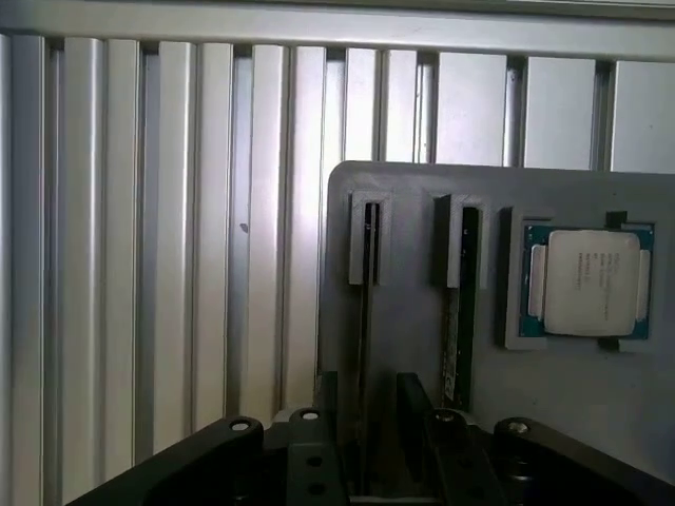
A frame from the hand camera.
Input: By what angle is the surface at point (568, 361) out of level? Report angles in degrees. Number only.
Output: 0
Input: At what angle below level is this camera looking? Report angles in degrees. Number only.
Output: 88
